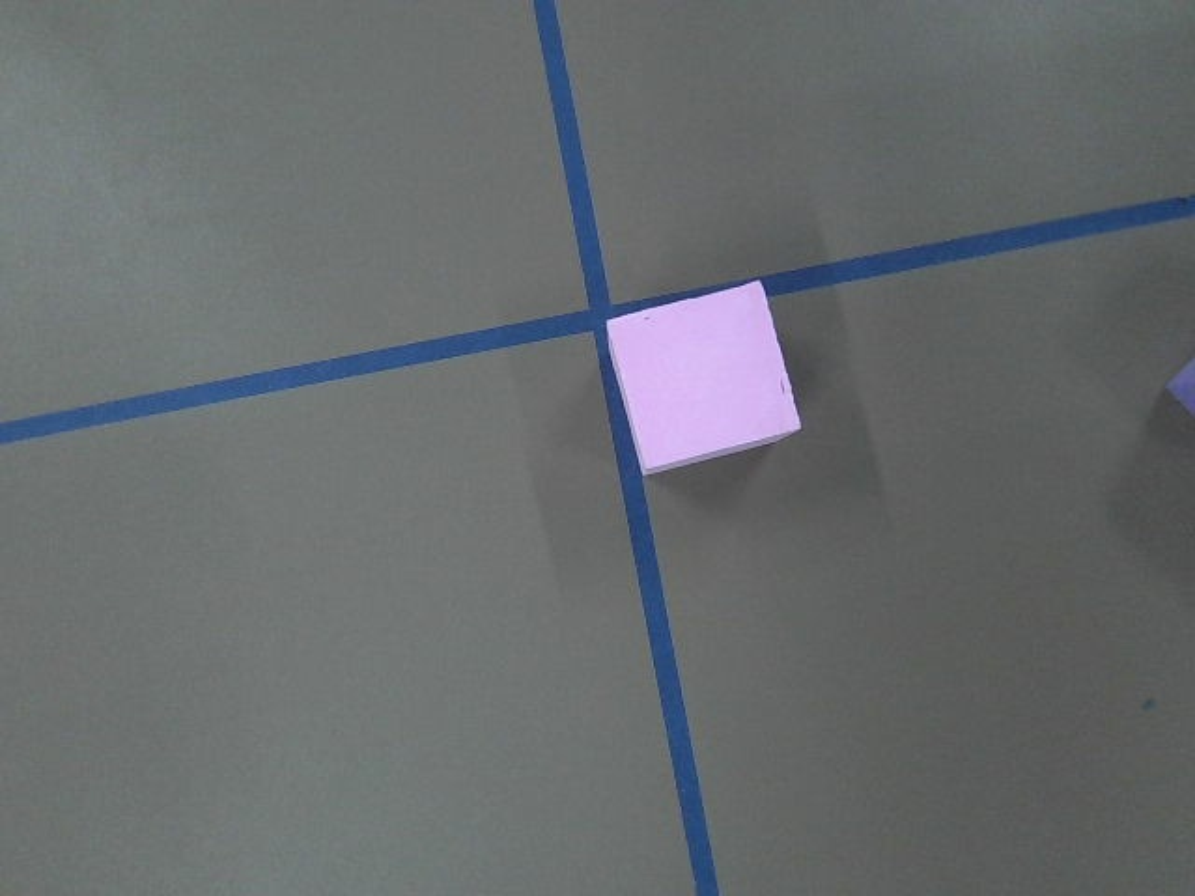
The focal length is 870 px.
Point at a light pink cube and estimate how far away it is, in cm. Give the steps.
Position in the image: (699, 364)
Edge pixels: (624, 398), (781, 357)
Span in the image = √((781 − 624)² + (398 − 357)²) = 162 px
Actual span ≈ 6.3 cm
Distance = focal length × actual span / span in the image = 870 × 6.3 / 162 = 33.8 cm
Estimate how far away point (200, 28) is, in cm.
41.9
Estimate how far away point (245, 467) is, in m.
0.406
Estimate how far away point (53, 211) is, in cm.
41.8
